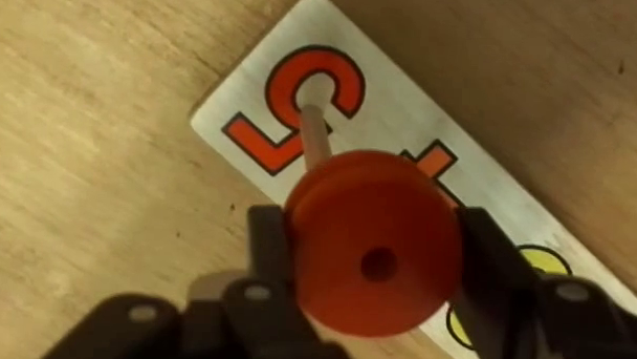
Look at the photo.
1. how far apart the surface at (507, 250) and the surface at (403, 63)
a. 5.2 inches
b. 3.6 inches
b. 3.6 inches
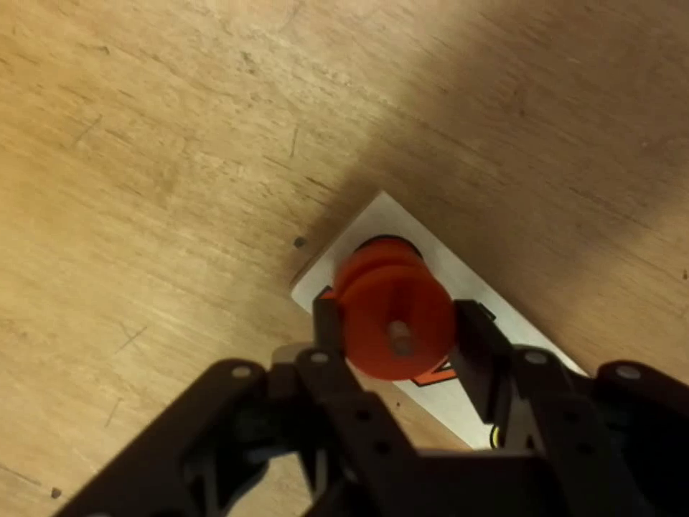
2. how far apart the surface at (123, 378) and the surface at (430, 314)
a. 5.5 inches
b. 2.5 inches
a. 5.5 inches
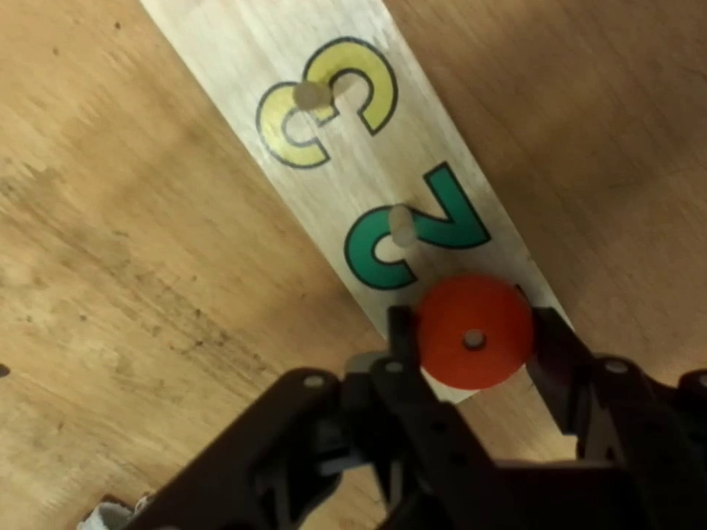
3. how far apart the surface at (663, 449) and the surface at (380, 76)
a. 1.3 inches
b. 4.6 inches
c. 8.9 inches
d. 2.4 inches
b. 4.6 inches
